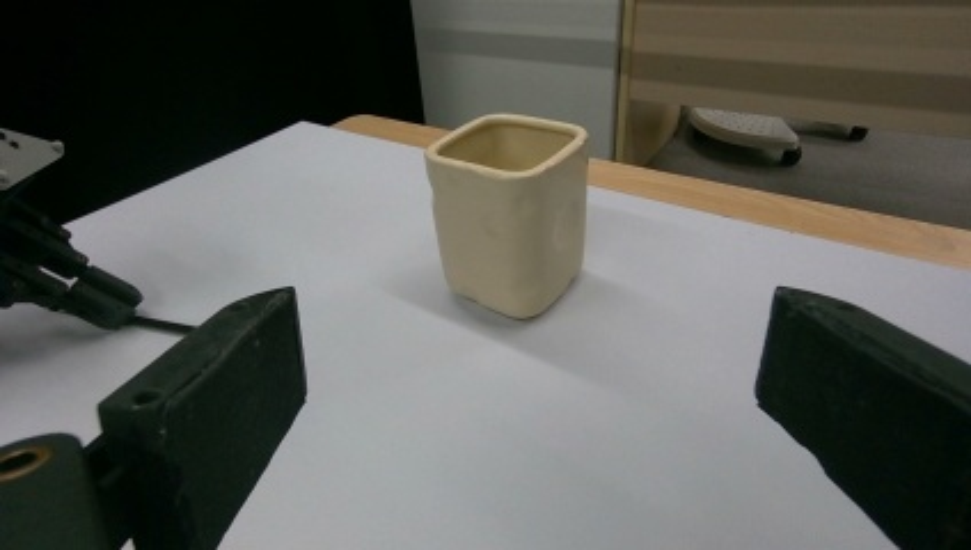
<question>How wide is the cup at [509, 218] where the fingers would close on it?</question>
<answer>9.6 centimeters</answer>
<question>Give the depth of the cup at [509, 218] relative to the camera.</question>
<answer>It's 27.3 centimeters away.</answer>
